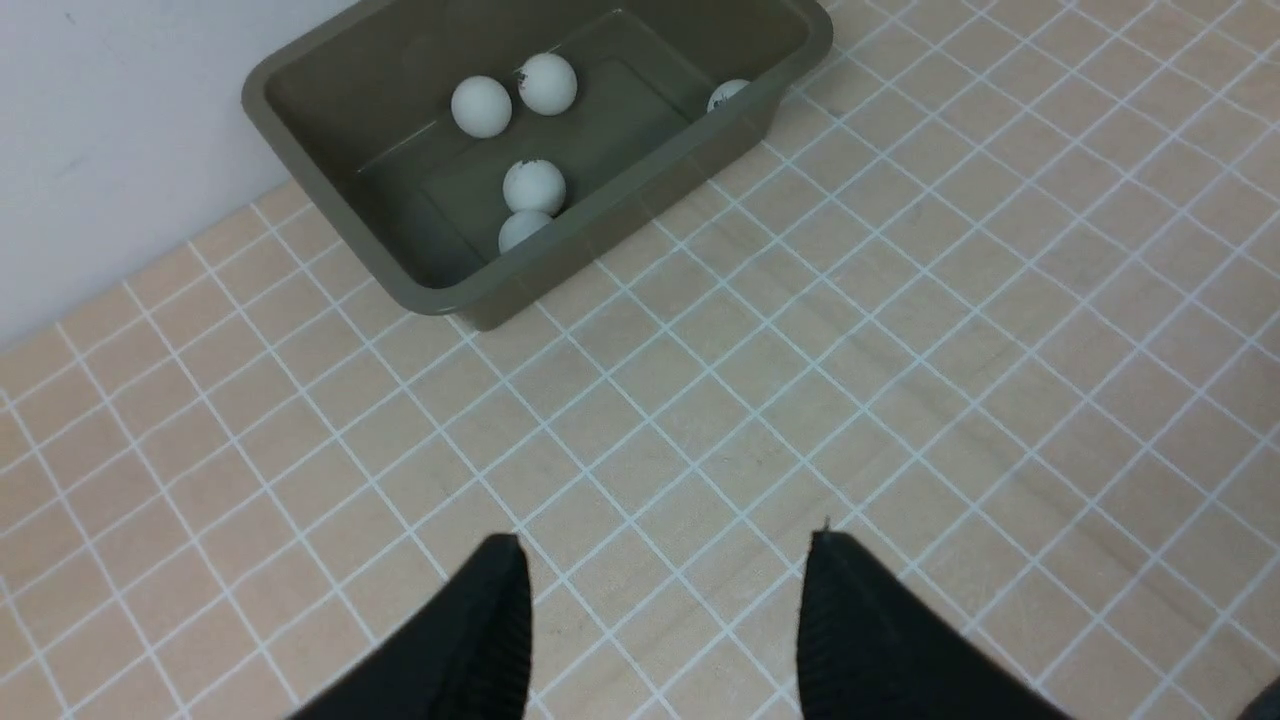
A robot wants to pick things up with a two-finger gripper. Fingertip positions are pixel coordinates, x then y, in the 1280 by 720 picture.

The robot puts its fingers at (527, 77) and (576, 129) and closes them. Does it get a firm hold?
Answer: Yes

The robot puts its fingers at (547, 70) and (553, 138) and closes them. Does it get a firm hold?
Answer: Yes

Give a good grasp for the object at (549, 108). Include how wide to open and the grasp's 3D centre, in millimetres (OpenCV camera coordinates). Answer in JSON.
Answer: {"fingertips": [[540, 130], [588, 89]], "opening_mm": 47, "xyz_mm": [-55, -179, 618]}

